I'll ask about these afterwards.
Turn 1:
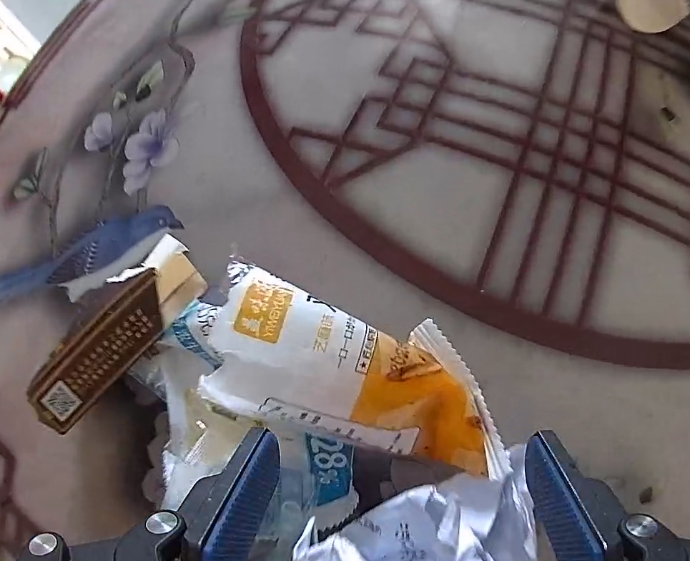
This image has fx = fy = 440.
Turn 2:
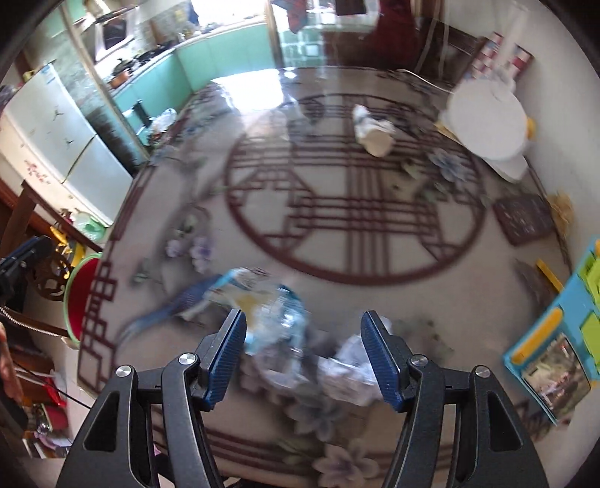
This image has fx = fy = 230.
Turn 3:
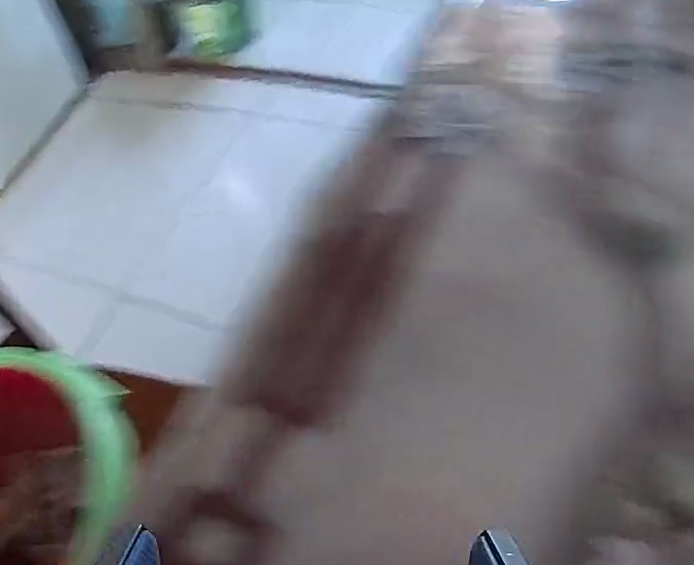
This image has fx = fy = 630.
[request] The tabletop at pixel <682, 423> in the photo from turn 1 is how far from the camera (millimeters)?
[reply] approximately 132 mm
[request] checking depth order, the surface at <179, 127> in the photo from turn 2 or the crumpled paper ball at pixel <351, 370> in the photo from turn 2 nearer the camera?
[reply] the crumpled paper ball at pixel <351, 370> in the photo from turn 2
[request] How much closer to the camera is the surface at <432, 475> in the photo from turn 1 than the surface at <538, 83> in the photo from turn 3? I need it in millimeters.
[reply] 238 mm
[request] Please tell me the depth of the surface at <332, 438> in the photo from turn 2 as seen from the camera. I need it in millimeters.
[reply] approximately 179 mm
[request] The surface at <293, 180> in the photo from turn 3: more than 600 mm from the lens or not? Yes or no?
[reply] yes
